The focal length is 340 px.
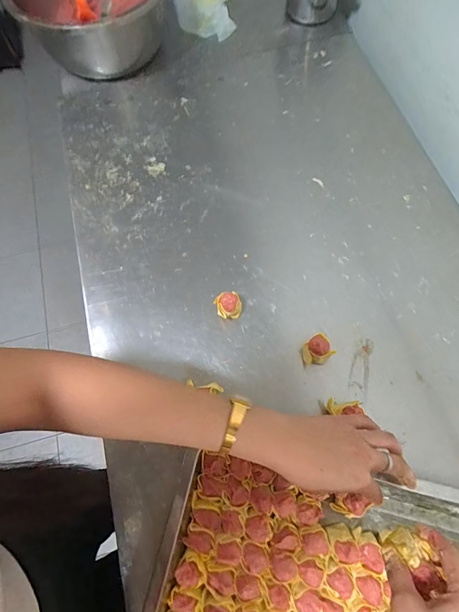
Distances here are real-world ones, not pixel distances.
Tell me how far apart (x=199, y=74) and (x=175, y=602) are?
2.615 feet

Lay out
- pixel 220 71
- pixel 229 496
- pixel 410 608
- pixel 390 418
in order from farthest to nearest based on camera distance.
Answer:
pixel 220 71 → pixel 390 418 → pixel 229 496 → pixel 410 608

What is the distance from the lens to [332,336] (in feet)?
1.566

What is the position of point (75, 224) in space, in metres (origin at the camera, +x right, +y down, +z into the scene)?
(-0.248, -0.131, 0.552)

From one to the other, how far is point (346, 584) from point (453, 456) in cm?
19.9

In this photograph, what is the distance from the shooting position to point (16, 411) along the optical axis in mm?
248

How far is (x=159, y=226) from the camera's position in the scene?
0.552 meters

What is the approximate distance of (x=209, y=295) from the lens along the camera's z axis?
508mm

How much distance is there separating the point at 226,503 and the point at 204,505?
0.025 m

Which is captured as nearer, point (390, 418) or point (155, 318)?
point (390, 418)

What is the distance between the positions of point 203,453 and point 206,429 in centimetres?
12.5

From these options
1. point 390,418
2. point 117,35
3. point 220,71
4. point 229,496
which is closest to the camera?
point 229,496

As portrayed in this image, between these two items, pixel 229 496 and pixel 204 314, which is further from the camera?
pixel 204 314

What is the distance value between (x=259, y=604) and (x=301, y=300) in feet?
1.170

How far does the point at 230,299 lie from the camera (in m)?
0.470

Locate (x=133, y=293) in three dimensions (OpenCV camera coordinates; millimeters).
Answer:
(-146, -18, 518)

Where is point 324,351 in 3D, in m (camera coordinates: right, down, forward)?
(0.121, 0.058, 0.434)

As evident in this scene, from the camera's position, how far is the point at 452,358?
461 mm

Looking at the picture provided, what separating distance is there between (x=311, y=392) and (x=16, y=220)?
1.609m

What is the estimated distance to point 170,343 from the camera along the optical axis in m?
0.487

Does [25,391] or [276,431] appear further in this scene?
[276,431]

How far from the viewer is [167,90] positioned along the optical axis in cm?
63.8

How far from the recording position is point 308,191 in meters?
0.563
